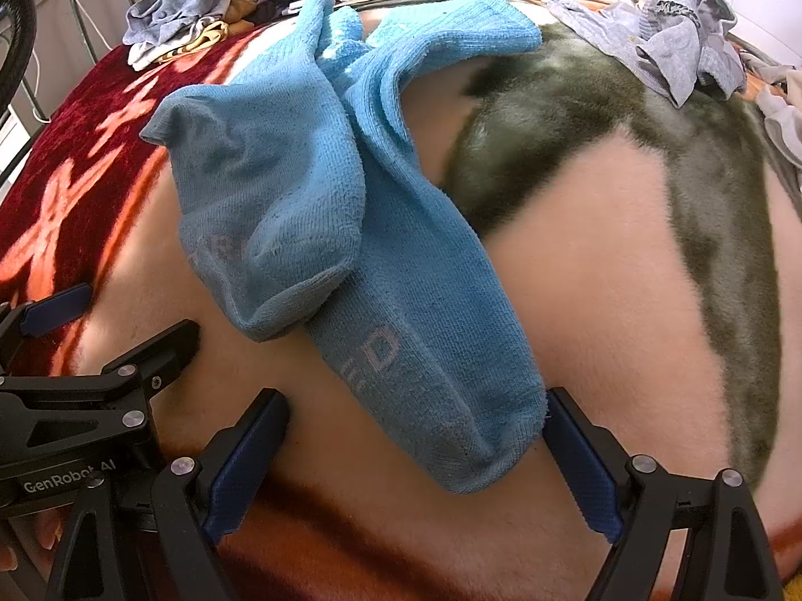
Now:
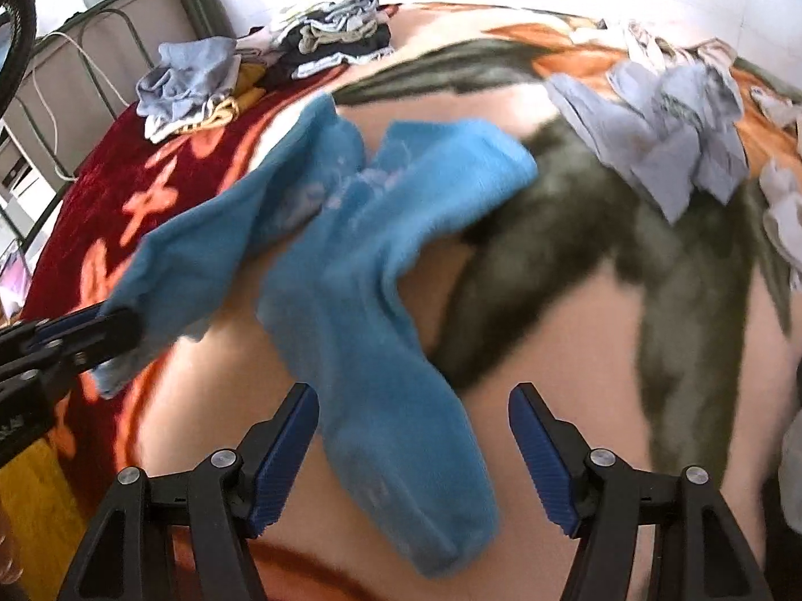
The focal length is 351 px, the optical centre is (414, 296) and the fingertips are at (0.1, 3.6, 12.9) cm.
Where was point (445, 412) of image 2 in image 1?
[458, 247]
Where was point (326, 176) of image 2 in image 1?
[322, 43]
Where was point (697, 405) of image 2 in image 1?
[740, 275]
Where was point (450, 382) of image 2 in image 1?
[463, 214]
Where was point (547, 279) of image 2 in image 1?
[563, 132]
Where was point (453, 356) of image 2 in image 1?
[463, 196]
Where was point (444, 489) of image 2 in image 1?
[463, 350]
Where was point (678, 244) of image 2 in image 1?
[689, 126]
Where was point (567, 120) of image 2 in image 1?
[566, 24]
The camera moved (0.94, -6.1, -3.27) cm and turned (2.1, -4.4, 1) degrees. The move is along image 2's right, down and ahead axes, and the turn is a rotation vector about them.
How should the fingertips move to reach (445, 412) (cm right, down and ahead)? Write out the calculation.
In image 1: (458, 247)
Lens distortion: small
Without the rotation = (458, 247) rotated by (-2.1, 4.4, -1) degrees = (485, 259)
Shift in y = 259 - 412 = -153 px
Pixels from centre = 259 - 296 = -37 px
Depth = (focal length × move down - pixels from centre × move ahead) / shift = (351 × (-6.1) - (-37) × (-3.27)) / (-153) = (-2141.1 - 120.99) / (-153) = -2262.09 / (-153) = 14.8 cm
Right of the camera ≈ 1.4 cm
Down from the camera ≈ 5.1 cm
From the fingertips = (right, down, depth) - fingertips = (1.4, 5.1, 14.8) - (0.1, 3.6, 12.9) = (1.3, 1.5, 1.9) cm
If I closed now, would that point be between the fingertips? no
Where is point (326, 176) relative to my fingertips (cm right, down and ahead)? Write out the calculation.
In image 1: (322, 43)
Lens distortion: too large to triangulate
Estimated depth ≈ 18.7 cm
Right of the camera ≈ -5.0 cm
Down from the camera ≈ -6.9 cm
From the fingertips = (right, down, depth) - fingertips = (-5.0, -6.9, 18.7) - (0.1, 3.6, 12.9) = (-5.1, -10.5, 5.8) cm
If I closed now, would that point be between the fingertips? no
